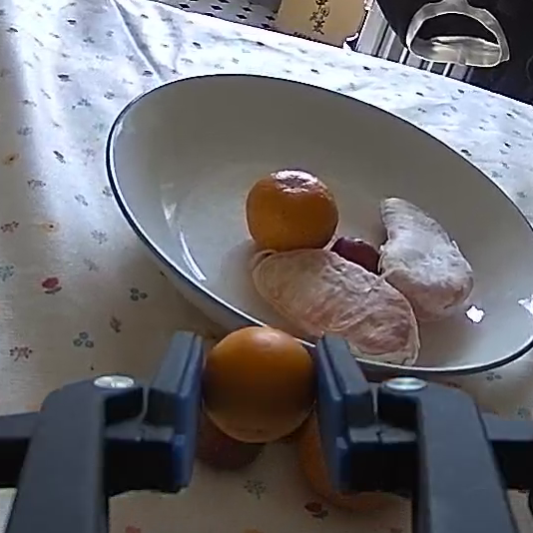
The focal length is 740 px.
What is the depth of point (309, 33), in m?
2.534
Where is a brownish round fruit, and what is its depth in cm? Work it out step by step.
Location: (289, 209)
Endpoints: (246, 214), (335, 206)
Size in the image = sqrt((335 - 246)^2 + (214 - 206)^2) = 89 px
Actual size ≈ 3.7 cm
Distance = focal length * actual size / size in the image = 740 * 3.7 / 89 = 30.8 cm
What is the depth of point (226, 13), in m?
2.636
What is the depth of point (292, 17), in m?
2.531
